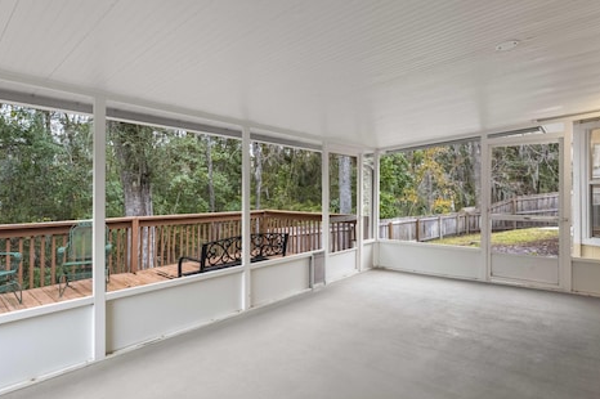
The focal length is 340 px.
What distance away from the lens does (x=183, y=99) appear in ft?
11.3

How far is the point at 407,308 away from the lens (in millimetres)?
4266

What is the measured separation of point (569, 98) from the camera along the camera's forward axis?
3695mm

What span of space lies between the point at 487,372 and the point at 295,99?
2.92 metres

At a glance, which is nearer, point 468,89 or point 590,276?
point 468,89

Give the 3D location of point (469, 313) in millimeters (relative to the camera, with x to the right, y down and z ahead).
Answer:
(2020, 1355, 4014)

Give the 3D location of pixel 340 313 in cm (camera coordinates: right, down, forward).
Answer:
(50, 138, 413)

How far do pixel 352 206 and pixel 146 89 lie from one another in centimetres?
423

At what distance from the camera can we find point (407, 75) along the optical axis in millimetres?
2757

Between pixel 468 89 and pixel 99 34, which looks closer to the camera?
pixel 99 34

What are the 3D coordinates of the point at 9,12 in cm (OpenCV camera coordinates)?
(-146, -95, 174)

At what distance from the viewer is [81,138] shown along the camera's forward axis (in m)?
7.48

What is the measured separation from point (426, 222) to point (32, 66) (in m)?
6.08

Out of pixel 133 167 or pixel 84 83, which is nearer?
pixel 84 83

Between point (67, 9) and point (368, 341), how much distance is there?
334 cm

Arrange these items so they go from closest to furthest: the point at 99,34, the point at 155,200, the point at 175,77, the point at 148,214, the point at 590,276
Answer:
the point at 99,34 < the point at 175,77 < the point at 590,276 < the point at 148,214 < the point at 155,200

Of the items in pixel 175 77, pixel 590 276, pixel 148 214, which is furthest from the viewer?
pixel 148 214

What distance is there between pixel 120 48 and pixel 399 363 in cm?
313

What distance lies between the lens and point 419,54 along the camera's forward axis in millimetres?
2338

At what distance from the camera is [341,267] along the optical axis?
604 cm

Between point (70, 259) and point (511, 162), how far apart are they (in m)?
6.32

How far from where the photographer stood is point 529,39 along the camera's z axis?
83.0 inches

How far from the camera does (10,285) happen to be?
375 centimetres
